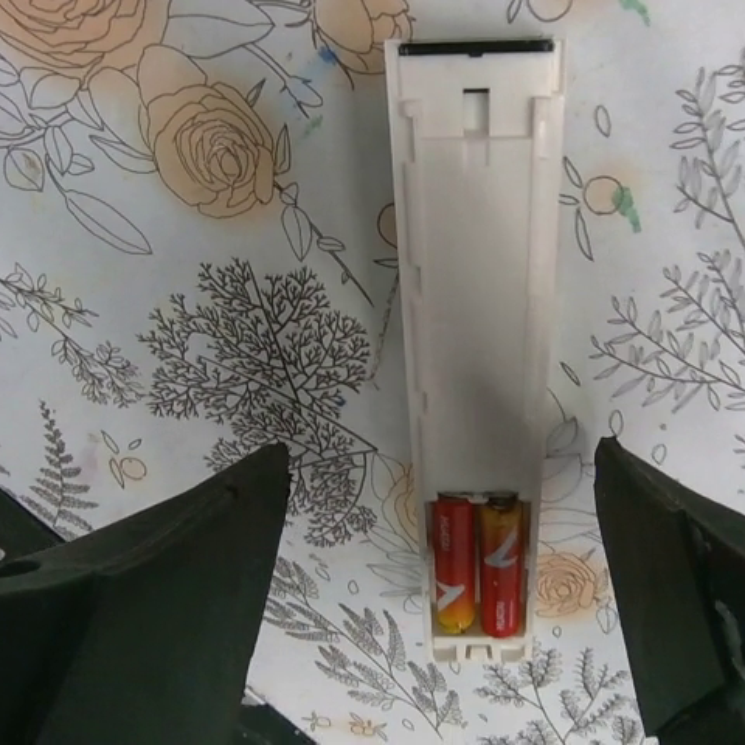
<question>Is the gripper pointing at the slim white bar-shaped remote control at pixel (475, 107) tightly enough, meaning within 2 inches? Format: JSON</question>
<answer>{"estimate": false}</answer>
